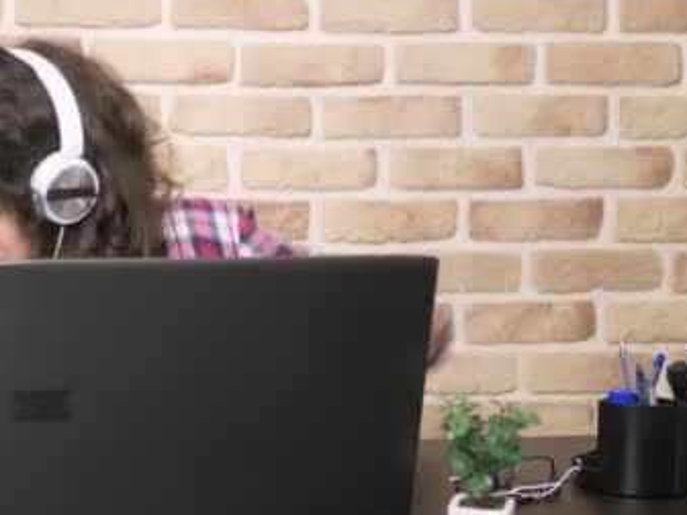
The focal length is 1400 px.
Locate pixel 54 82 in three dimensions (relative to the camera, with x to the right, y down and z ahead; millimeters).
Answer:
(-336, -203, 1611)

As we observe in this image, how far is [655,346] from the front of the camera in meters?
2.32

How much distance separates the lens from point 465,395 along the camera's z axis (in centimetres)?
228

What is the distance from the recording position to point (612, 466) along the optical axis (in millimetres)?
1370

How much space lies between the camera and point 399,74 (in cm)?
221

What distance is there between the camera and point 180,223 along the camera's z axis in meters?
1.95

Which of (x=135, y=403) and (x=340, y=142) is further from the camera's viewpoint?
(x=340, y=142)

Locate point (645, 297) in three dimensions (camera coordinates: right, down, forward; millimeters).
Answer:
(490, 65, 2314)

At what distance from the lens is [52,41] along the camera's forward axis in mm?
2046

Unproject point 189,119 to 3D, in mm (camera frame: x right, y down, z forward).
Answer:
(-237, -212, 2145)

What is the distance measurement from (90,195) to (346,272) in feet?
1.84

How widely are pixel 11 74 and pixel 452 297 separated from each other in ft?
2.70

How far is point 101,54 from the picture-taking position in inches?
83.0

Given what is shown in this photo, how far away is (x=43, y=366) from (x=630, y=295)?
144 centimetres

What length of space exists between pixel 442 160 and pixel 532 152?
15 cm

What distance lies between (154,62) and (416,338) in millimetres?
1110

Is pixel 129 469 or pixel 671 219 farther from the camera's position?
pixel 671 219

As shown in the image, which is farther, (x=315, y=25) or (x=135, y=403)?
(x=315, y=25)

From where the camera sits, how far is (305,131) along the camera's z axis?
218cm

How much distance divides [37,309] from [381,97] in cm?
124

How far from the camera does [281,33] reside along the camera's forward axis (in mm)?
2166
